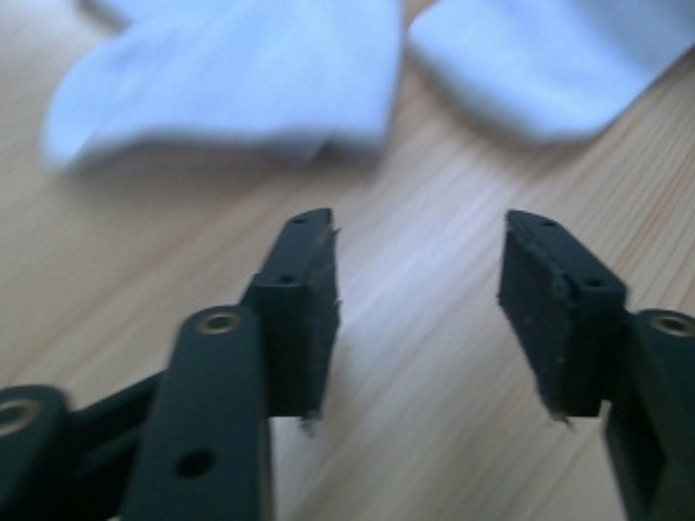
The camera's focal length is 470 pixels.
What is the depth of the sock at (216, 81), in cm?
16.2
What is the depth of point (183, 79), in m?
0.163
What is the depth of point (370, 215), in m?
0.152
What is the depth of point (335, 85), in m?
0.163
